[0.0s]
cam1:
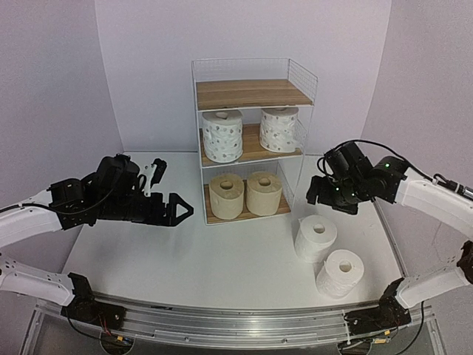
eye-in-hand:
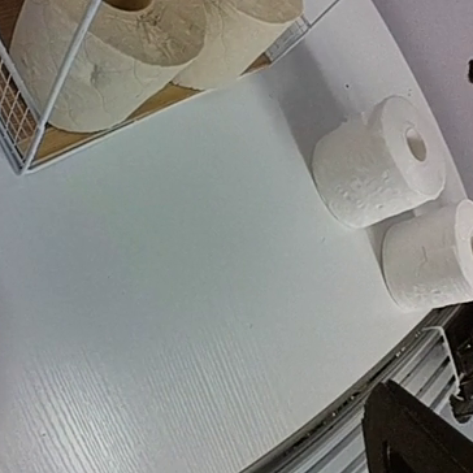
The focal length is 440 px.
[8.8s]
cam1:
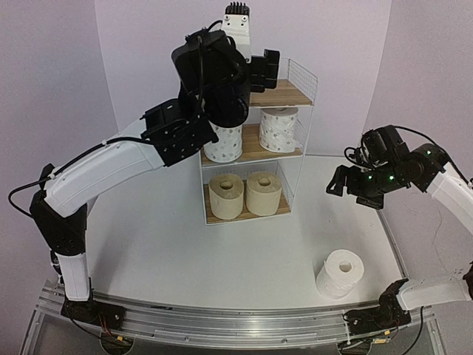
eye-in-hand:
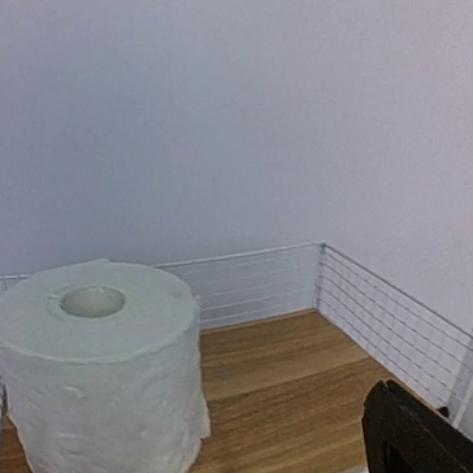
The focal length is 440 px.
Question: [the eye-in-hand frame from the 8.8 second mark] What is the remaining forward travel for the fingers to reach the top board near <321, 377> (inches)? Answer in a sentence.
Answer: Along the tool axis, the top board near <321, 377> sits beyond the tool tip by 6.1 inches.

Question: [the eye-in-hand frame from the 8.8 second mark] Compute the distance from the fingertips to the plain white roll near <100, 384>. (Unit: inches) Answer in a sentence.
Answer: The distance separating the plain white roll near <100, 384> from the fingertips is 3.8 inches.

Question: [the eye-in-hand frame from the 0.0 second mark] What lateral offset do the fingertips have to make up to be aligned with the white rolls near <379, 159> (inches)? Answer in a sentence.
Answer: Seen from the wrist camera, the white rolls near <379, 159> are offset from the fingertips by 7.2 inches right.

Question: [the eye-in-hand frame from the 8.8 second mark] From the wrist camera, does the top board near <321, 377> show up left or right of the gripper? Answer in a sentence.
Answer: The lateral correction needed for the top board near <321, 377> is to the right.

